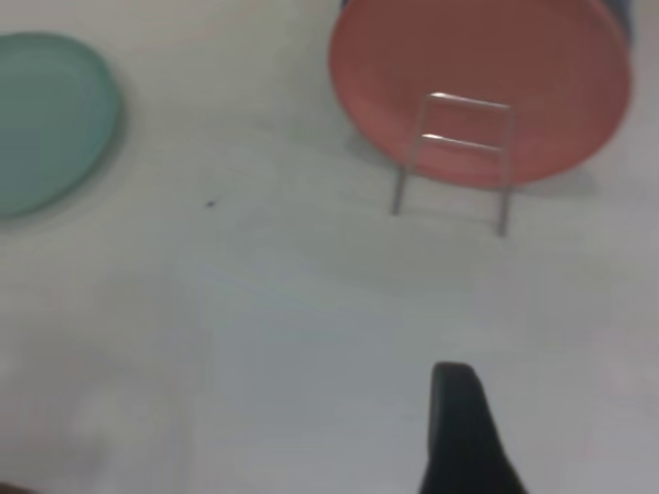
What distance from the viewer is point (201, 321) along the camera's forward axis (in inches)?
18.57

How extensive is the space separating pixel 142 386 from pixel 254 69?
302 millimetres

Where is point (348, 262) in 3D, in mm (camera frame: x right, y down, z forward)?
(19, 8, 483)

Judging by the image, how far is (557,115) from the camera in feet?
1.470

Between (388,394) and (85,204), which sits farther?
(85,204)

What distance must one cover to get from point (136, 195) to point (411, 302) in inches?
9.70

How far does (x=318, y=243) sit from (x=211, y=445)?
0.169 m

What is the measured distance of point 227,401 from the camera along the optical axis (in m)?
0.443

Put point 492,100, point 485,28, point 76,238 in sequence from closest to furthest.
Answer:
point 485,28 < point 492,100 < point 76,238

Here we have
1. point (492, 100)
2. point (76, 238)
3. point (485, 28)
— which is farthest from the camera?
point (76, 238)

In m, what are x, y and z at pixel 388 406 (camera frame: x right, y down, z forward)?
(0.045, 0.106, 0.432)

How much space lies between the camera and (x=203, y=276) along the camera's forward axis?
0.489 metres

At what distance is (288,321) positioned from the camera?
1.528ft

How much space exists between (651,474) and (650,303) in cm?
11.9

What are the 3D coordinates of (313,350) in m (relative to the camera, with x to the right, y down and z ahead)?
(-0.008, 0.071, 0.454)

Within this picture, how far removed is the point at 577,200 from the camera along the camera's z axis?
492mm

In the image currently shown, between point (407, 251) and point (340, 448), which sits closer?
point (340, 448)

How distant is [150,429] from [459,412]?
37.7 cm

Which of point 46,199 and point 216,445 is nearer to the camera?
point 216,445

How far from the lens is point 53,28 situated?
0.626 meters

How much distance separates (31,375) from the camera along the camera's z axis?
464 mm

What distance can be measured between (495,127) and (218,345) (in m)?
0.264

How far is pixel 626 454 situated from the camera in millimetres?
405
